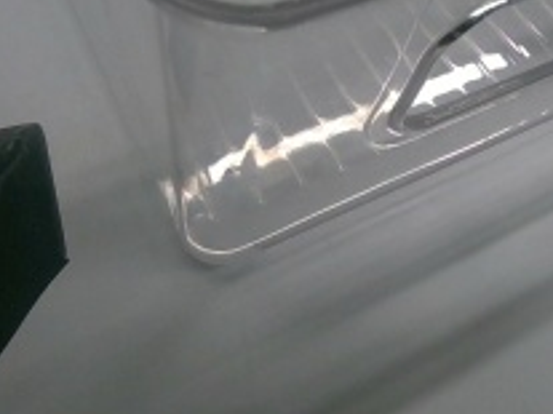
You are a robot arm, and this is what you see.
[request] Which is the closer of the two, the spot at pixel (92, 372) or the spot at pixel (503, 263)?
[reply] the spot at pixel (92, 372)
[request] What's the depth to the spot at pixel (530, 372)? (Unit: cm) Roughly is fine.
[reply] 20 cm
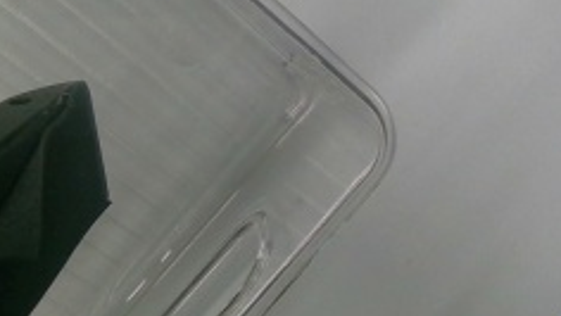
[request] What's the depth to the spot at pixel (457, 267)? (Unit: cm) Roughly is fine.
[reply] 18 cm
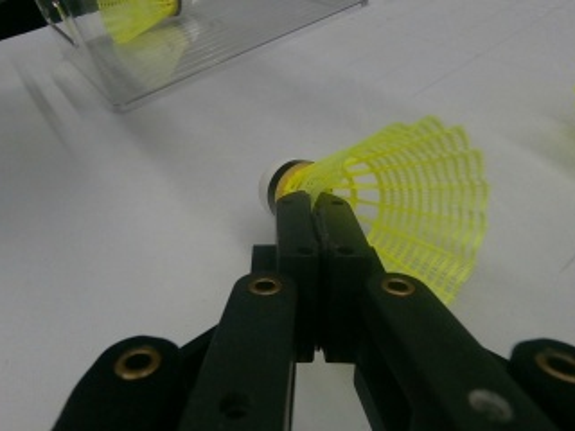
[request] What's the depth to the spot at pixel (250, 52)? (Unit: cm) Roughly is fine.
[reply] 31 cm
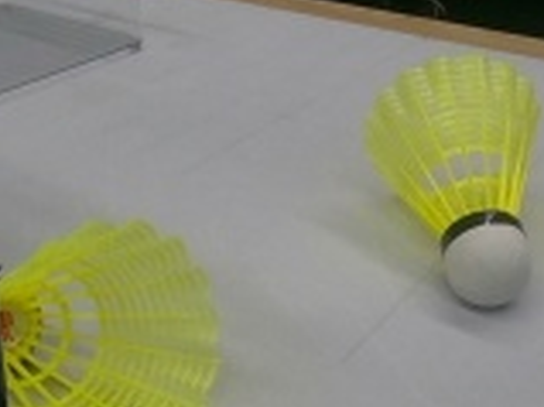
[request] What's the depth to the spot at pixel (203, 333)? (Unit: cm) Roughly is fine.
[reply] 20 cm
